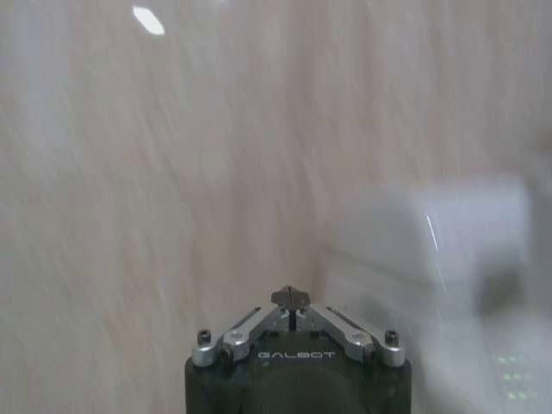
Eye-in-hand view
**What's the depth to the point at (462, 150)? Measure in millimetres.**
435 mm.

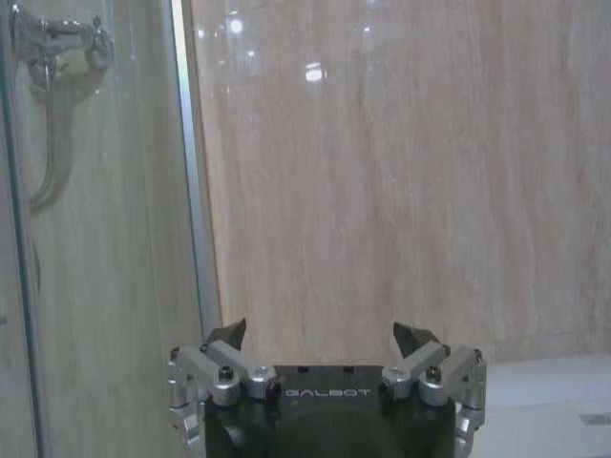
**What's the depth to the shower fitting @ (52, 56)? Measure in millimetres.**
509 mm.

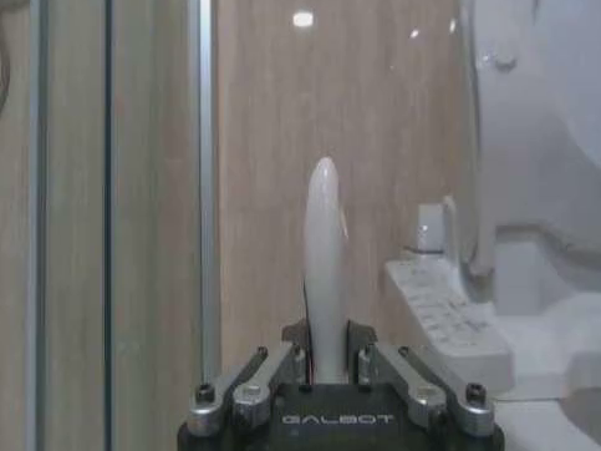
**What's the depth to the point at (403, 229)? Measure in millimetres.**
784 mm.

